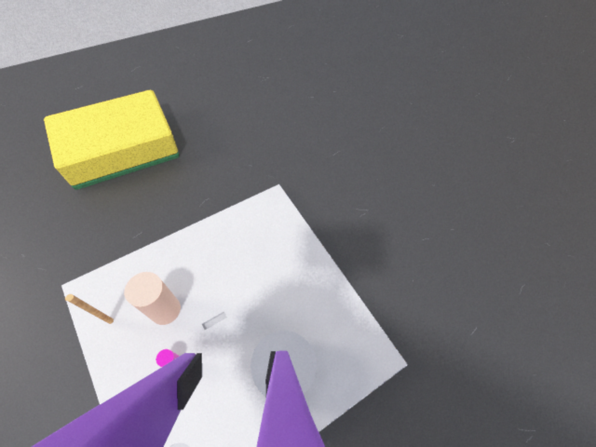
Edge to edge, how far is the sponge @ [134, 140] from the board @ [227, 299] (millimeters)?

83

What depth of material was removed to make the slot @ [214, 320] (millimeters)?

5

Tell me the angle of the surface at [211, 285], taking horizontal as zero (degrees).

0

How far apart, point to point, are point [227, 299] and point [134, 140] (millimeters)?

168

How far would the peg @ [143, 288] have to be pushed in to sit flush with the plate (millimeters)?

51

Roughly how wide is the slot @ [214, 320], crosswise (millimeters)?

6

